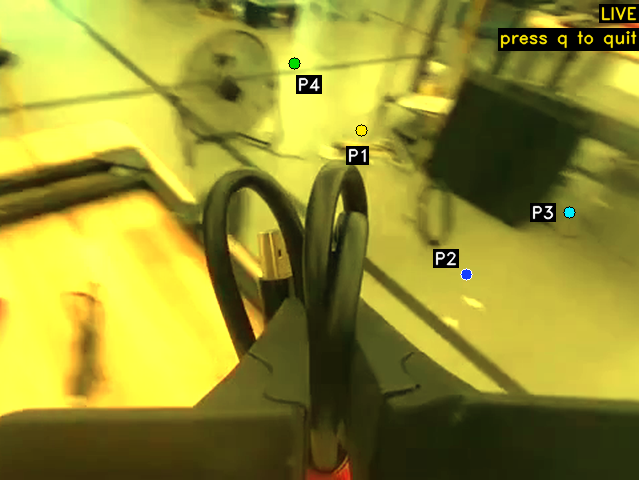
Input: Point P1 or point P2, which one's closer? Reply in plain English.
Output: Going with point P2.
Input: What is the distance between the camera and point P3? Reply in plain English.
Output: About 2.46 metres from the camera.
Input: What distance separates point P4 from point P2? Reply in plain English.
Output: 2.51 metres
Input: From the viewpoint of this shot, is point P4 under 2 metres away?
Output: No
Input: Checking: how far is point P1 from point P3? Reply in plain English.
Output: Best guess: 1.30 metres.
